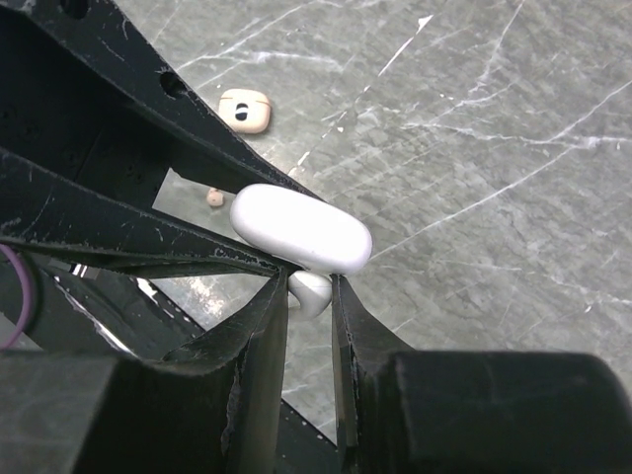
dist the surface at (509, 68) to the surface at (616, 151)? A rough figure will do. Tell me briefly.
About 153 millimetres apart.
Not the pixel distance, the real one: how far is the surface at (531, 206) from the surface at (387, 60)? A rough figure will do. Tell me briefly.
~228 millimetres
The surface at (53, 267) is how far from the camera? A rough figure will do. Tell me briefly.
Maybe 397 millimetres.
What is the depth value of the surface at (531, 206)? A rough figure will do. Tell me briefly.
Looks like 423 millimetres.
